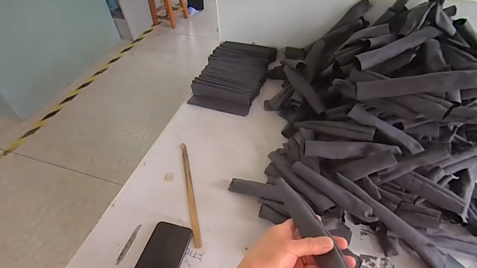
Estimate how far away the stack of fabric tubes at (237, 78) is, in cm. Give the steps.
Edges: (194, 78), (259, 92)
True size ≈ 21.5 cm
Apparent size = sqrt((259 - 194)^2 + (92 - 78)^2) = 66 px
Focal length ≈ 260 px
Distance = focal length * true size / apparent size = 260 * 21.5 / 66 = 84.7 cm
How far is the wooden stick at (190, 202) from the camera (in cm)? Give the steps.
Edges: (182, 143), (198, 248)
True size ≈ 24.1 cm
Apparent size = sqrt((198 - 182)^2 + (248 - 143)^2) = 106 px
Distance = focal length * true size / apparent size = 260 * 24.1 / 106 = 59.1 cm
